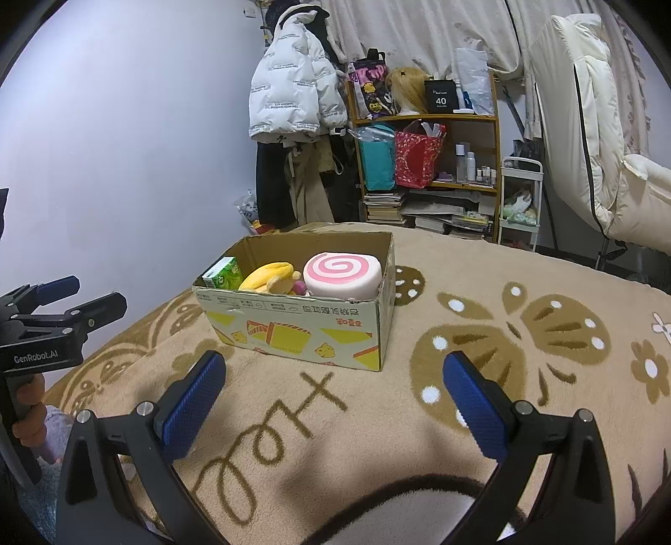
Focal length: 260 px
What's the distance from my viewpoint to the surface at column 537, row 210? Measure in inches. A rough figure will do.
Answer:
Depth: 33 inches.
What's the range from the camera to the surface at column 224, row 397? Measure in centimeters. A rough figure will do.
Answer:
28 centimeters from the camera.
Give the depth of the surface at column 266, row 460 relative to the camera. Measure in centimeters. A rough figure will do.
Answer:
Maybe 21 centimeters.
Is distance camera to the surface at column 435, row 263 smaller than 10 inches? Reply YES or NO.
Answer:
NO
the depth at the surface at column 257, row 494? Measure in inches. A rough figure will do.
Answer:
Maybe 7 inches.
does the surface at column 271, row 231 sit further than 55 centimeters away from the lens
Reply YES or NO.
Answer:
YES
